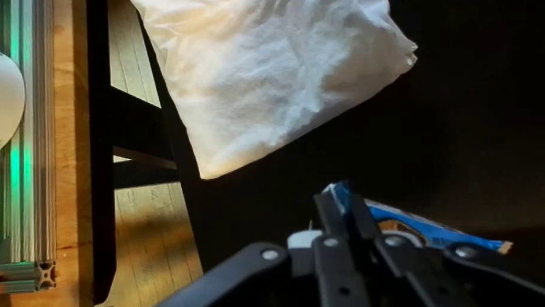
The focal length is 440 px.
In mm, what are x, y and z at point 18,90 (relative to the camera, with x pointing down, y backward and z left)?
(-82, -564, 330)

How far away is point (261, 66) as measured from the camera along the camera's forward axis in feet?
1.588

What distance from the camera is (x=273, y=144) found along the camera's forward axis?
0.468 meters

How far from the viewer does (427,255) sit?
128 mm

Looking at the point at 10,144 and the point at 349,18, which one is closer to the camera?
the point at 349,18

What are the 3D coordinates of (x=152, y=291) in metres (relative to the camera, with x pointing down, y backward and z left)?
(0.418, -1.293, 0.363)

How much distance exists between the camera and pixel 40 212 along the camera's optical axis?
0.550 metres

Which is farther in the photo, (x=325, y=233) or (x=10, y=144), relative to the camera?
(x=10, y=144)

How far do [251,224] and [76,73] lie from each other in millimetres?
326

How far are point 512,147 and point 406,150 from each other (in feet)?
0.301

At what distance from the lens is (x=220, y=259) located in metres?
0.476

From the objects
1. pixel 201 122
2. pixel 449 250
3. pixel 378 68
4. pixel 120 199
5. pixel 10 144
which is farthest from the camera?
pixel 120 199

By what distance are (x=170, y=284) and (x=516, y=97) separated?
110.7 centimetres

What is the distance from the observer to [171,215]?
130.6 centimetres

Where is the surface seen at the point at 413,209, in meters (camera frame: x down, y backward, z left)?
(0.054, -0.424, -0.137)

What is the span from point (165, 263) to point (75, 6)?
0.871 m

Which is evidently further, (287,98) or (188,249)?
(188,249)

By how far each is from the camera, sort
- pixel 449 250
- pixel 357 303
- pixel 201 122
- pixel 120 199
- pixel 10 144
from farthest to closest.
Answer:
1. pixel 120 199
2. pixel 10 144
3. pixel 201 122
4. pixel 449 250
5. pixel 357 303

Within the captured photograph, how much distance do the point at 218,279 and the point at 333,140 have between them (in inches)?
14.23

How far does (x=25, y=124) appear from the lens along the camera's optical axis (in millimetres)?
569

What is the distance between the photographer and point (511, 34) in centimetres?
42.0

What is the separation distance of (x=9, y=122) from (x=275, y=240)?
0.377 meters

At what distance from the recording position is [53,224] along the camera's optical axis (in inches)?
21.89
